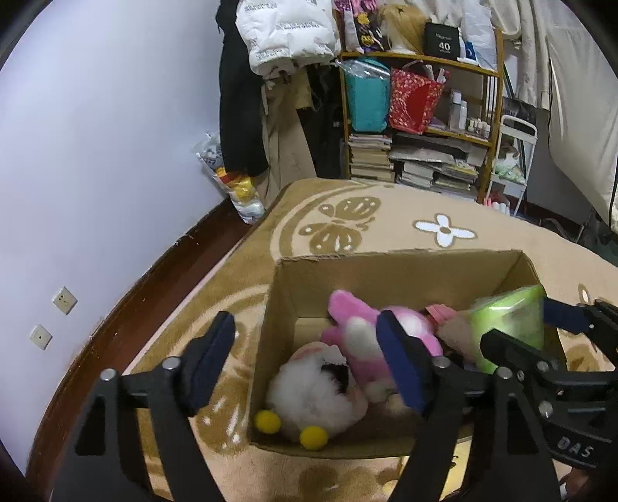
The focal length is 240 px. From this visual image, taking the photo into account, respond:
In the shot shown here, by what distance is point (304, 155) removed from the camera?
1.002 metres

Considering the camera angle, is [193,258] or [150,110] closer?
[150,110]

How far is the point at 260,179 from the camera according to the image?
3.374 ft

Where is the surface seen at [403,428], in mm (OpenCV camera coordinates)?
(91, 163, 162)

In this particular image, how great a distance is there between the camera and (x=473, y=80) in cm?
69.1

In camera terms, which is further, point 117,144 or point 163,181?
point 163,181

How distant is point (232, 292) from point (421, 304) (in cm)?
25.0

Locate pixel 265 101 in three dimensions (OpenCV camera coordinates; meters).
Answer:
(-0.159, -0.591, 0.796)

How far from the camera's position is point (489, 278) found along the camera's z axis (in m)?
0.193

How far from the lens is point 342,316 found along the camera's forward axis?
204 mm

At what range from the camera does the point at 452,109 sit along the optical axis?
755mm

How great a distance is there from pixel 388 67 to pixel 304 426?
3.530 ft

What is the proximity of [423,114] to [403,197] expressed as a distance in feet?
1.838

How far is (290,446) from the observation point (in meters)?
0.107

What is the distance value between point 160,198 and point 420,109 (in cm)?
111.0

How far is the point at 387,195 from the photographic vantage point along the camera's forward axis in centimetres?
45.8

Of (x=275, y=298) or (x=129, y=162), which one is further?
(x=129, y=162)

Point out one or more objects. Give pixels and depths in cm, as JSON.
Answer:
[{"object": "white plush", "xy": [313, 398], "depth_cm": 12.4}, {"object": "cardboard box", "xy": [386, 270], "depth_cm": 19.3}]
